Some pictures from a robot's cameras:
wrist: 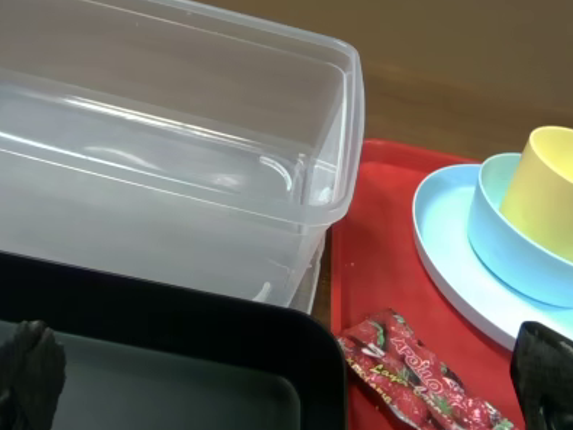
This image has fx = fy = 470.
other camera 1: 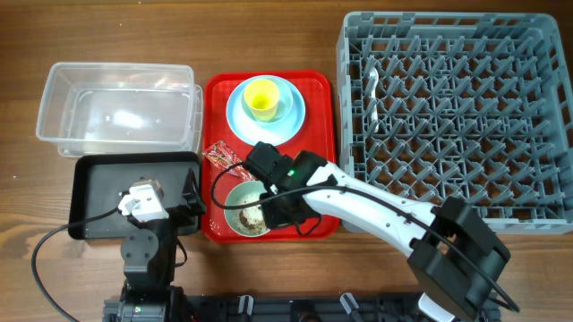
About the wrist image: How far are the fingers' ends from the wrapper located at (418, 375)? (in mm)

177

